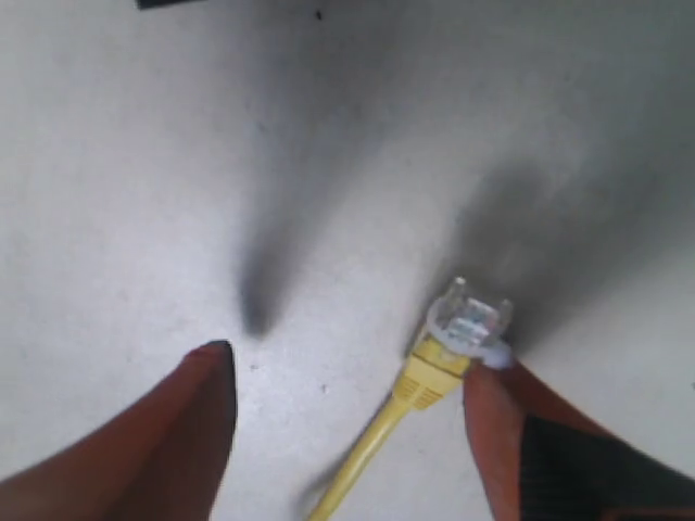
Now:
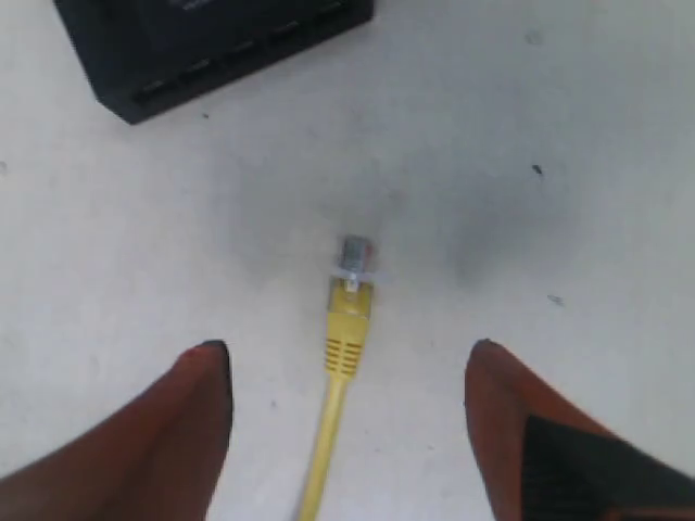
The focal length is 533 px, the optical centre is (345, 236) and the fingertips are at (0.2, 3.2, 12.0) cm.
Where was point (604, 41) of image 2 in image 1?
out of view
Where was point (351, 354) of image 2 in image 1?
[427, 397]
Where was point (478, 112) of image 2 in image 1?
out of view
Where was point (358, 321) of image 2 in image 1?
[448, 379]
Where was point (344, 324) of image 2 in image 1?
[430, 375]
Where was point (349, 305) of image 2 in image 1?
[443, 362]
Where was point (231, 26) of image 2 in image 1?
out of view
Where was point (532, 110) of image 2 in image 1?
out of view
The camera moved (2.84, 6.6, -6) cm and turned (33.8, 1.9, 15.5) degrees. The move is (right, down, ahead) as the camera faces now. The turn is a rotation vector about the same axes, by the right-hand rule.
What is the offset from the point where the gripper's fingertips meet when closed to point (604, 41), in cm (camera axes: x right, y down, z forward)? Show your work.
Same point in image 1: out of view, so can't triangulate
Depth: about 16.6 cm
Right of the camera: about 7.9 cm
Down from the camera: about -6.0 cm
Offset = (right, down, depth) - fingertips = (7.9, -6.0, 16.6) - (0.2, 3.2, 12.0) = (7.7, -9.2, 4.6) cm
Would closing now pinch that exact spot? no
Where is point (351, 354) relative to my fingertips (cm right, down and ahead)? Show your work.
Same point in image 1: (427, 397)
Lens distortion: small
Corrected for the turn = (427, 397) rotated by (-33.8, -1.9, -15.5) degrees = (558, 826)
Disparity in y = 826 - 354 = 472 px
Pixels from centre = 826 - 236 = 590 px
Depth = (focal length * move down - pixels from centre * move ahead) / disparity = (533 * 6.6 - 590 * (-6)) / 472 = (3517.8 - (-3540)) / 472 = 7057.8 / 472 = 15.0 cm
Right of the camera = (x - centre x) * depth / focal length = (351 - 345) * 15.0 / 533 = 0.2 cm
Down from the camera = (y - centre y) * depth / focal length = (354 - 236) * 15.0 / 533 = 3.3 cm
Offset = (right, down, depth) - fingertips = (0.2, 3.3, 15.0) - (0.2, 3.2, 12.0) = (0.0, 0.1, 3.0) cm
Would closing now pinch that exact spot? no
